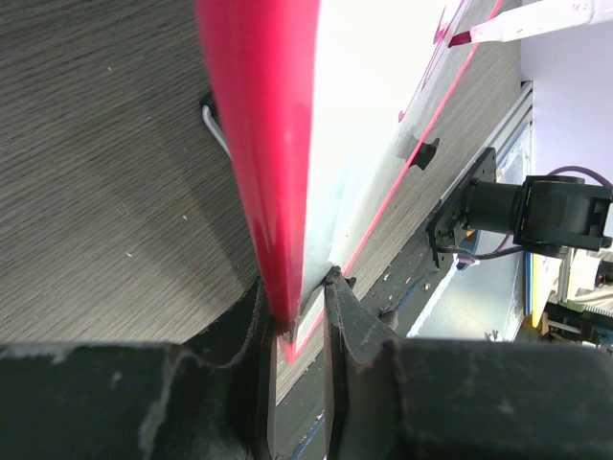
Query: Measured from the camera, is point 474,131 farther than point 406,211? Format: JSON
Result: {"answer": true}
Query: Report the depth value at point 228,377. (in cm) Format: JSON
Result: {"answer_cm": 6.1}
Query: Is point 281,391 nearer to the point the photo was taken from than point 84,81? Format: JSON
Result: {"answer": false}
